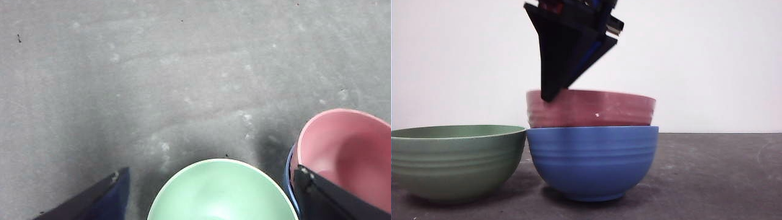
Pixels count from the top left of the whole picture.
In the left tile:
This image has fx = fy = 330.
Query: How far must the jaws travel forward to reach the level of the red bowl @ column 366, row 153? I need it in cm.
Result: approximately 23.8 centimeters
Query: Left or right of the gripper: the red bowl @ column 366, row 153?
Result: right
